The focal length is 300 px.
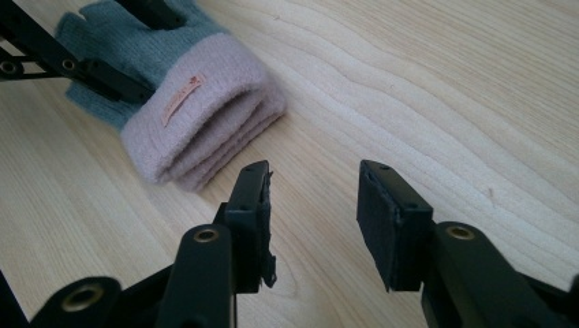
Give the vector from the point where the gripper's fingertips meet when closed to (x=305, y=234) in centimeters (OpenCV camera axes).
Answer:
(0.0, 3.0, 4.3)

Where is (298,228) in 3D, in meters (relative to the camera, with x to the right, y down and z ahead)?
(0.005, 0.034, 0.157)

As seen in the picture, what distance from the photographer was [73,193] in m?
0.185

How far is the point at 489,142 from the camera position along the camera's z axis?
0.154m

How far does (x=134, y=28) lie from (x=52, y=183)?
0.113 m

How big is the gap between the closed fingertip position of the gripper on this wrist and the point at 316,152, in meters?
0.057

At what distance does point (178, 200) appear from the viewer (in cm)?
17.2

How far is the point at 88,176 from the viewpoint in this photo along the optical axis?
0.614 ft

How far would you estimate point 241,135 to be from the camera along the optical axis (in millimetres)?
169

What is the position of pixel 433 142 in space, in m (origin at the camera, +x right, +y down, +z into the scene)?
(0.078, -0.011, 0.159)

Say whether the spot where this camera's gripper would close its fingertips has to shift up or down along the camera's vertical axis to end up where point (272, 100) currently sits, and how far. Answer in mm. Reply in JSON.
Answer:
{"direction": "up", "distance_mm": 43}

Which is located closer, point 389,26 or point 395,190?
point 395,190

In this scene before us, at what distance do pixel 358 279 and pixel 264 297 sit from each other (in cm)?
4.8

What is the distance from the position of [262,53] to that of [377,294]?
156 millimetres

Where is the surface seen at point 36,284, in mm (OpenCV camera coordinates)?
(-146, 70, 171)

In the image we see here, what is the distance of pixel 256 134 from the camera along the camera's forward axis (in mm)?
176

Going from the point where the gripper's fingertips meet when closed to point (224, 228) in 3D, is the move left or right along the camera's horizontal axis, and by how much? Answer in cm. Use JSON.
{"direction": "left", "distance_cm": 2.4}

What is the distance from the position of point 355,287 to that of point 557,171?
115 millimetres

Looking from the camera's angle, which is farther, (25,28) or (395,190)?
(25,28)

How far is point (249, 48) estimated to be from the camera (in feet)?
0.644

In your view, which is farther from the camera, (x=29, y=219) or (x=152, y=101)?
(x=29, y=219)

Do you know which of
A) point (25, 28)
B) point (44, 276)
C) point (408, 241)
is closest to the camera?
point (408, 241)

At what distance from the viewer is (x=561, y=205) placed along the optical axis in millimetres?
141

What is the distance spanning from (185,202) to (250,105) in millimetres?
68

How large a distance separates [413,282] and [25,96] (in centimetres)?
27.8

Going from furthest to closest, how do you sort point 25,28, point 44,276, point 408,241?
point 44,276, point 25,28, point 408,241

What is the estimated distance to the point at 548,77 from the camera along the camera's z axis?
159 mm
